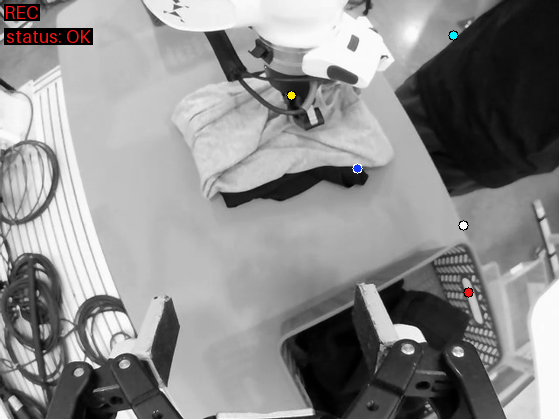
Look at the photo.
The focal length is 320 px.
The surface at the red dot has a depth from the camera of 42.7 cm.
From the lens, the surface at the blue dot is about 48.5 cm away.
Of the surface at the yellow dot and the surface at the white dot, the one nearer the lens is the surface at the yellow dot.
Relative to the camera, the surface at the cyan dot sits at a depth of 158.8 cm.
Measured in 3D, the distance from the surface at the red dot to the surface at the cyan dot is 191.1 cm.
